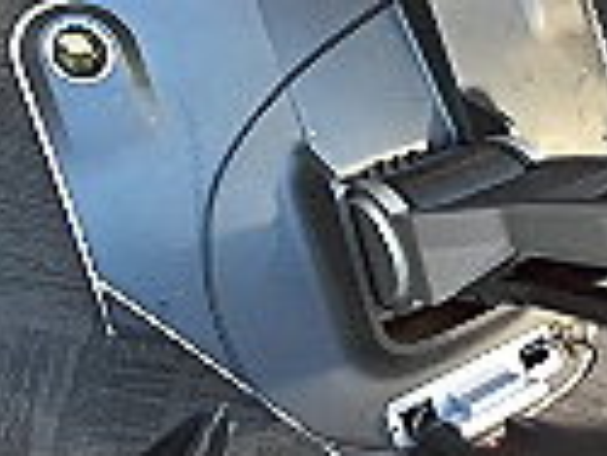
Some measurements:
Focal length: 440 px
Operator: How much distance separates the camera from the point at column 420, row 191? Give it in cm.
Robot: 38.6 centimetres
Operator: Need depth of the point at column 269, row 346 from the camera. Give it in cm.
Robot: 41.0 centimetres
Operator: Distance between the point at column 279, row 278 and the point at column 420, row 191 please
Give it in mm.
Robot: 152 millimetres
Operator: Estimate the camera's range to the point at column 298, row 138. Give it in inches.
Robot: 17.3 inches
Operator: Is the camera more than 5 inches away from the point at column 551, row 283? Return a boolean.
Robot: true
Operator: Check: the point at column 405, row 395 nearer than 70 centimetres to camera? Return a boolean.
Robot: true
